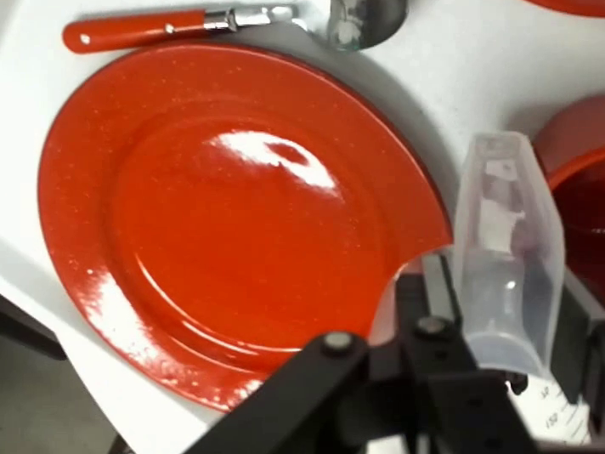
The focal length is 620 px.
**Any idea how far the spoon near (238, 16) is from the red plate near (246, 223) in centimeters? Format: JSON**
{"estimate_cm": 12.0}

**Any idea how far the spot at pixel (57, 81) is from the spot at pixel (269, 182) in centimeters? Format: JSON**
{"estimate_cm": 13.8}

**Any idea how far the spot at pixel (141, 280) is from the spot at pixel (574, 249) in centimeters? Format: JSON**
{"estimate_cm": 27.3}

